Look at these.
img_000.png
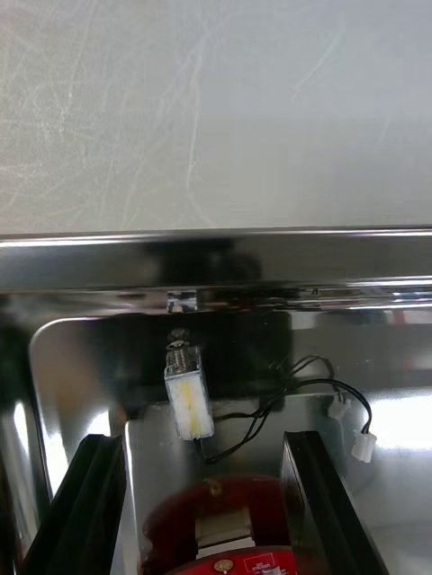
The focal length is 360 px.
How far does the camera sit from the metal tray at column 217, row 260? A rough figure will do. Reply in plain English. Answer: About 3 inches.
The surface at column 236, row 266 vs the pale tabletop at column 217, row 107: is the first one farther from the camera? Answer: no
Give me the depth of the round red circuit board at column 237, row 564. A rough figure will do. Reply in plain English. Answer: The depth is 4 inches.
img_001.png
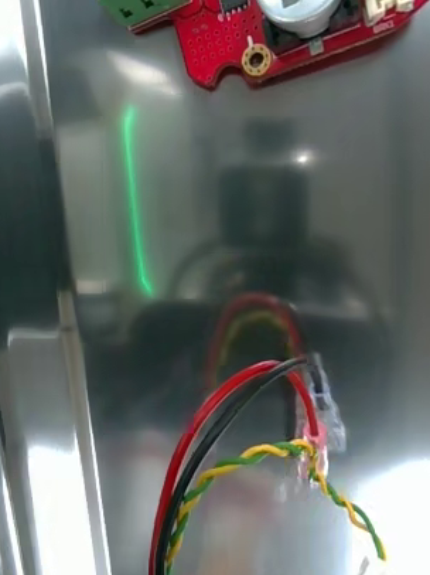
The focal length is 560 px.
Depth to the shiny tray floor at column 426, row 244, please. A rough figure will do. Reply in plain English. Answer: It's 5 inches away.
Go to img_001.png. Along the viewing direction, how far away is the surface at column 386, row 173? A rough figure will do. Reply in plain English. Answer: Somewhere near 5 inches.
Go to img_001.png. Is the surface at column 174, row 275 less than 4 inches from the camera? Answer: no
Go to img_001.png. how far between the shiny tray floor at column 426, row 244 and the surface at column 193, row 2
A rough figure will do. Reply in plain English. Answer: roughly 3 inches
